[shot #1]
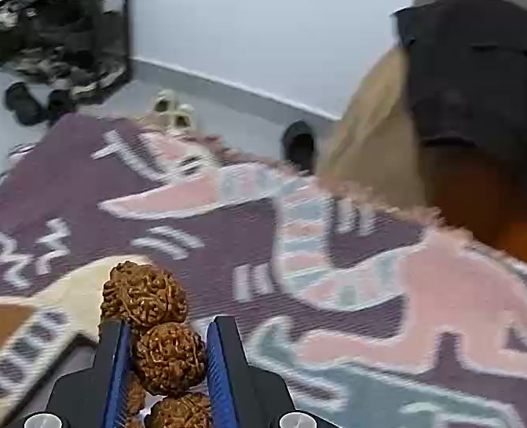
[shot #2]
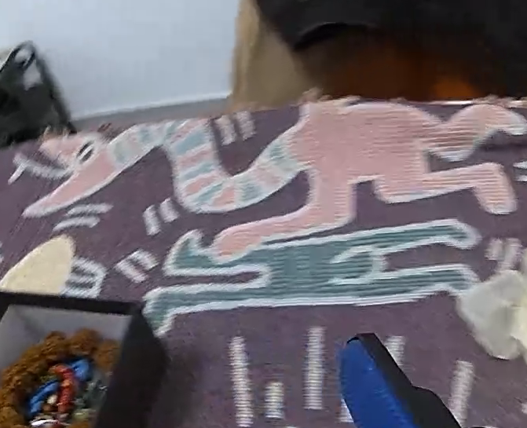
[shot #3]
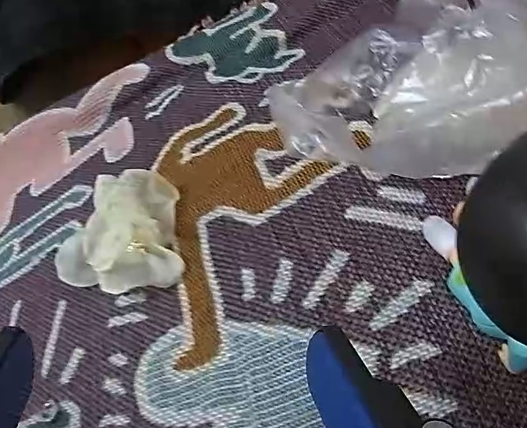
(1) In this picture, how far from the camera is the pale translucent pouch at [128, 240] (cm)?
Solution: 26.2 centimetres
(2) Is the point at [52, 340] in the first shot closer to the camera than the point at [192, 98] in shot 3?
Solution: yes
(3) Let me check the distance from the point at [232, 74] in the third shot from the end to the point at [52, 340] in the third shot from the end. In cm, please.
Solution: 162.3 centimetres
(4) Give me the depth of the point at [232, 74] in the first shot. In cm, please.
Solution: 179.9 centimetres
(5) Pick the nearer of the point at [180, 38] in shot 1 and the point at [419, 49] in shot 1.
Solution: the point at [419, 49] in shot 1
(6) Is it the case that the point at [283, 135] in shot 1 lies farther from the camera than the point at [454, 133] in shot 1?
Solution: yes
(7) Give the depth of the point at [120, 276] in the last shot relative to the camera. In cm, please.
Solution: 25.3 centimetres
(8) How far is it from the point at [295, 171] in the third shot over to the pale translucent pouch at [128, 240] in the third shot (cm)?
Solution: 10.1 centimetres
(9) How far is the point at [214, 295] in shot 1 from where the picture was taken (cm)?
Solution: 35.3 centimetres
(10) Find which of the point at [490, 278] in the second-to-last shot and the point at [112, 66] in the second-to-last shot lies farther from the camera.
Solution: the point at [112, 66] in the second-to-last shot
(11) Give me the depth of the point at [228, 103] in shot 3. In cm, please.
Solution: 34.9 centimetres
